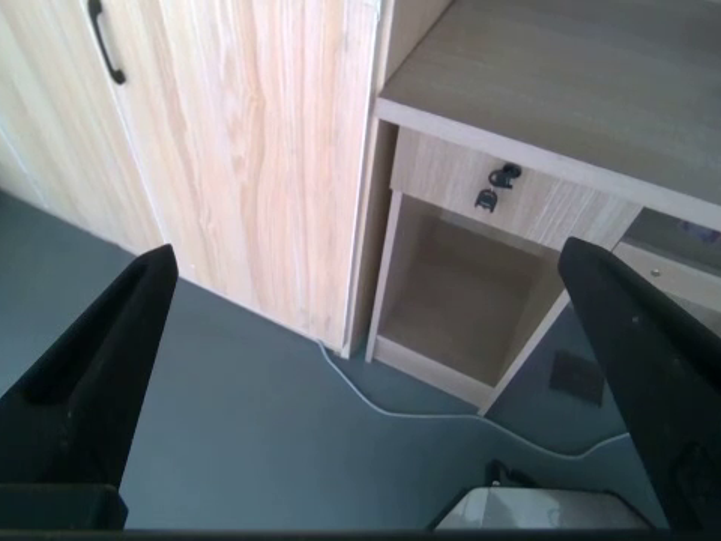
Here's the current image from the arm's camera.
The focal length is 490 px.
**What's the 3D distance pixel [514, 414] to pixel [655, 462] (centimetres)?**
112 cm

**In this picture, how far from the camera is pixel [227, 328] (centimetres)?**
122 cm

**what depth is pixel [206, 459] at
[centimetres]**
101 cm

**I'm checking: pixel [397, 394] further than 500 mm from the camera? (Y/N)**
Y

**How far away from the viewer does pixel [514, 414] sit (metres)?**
1.14 m

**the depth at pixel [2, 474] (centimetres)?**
7 cm

